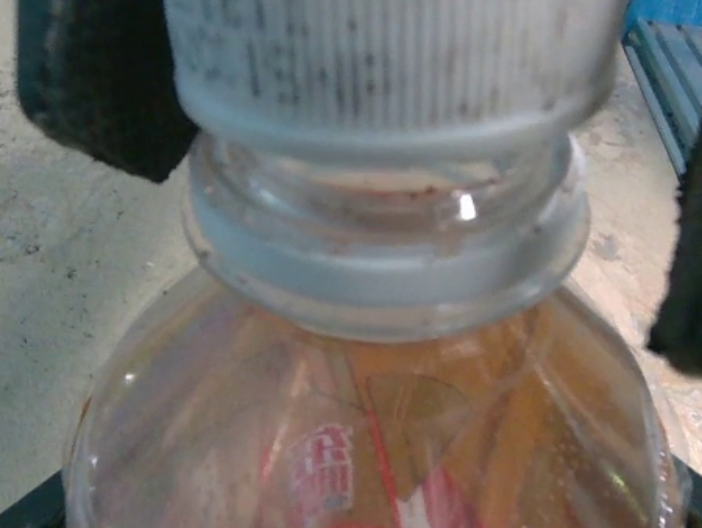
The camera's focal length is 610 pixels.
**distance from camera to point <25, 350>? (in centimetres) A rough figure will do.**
Around 24 centimetres.

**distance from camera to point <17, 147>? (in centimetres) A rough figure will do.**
Around 34 centimetres.

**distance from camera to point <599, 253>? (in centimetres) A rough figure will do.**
Around 32 centimetres.

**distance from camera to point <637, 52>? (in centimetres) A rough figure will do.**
Around 56 centimetres.

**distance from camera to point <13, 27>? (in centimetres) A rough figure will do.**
Around 45 centimetres.

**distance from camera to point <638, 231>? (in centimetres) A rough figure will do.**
Around 33 centimetres.

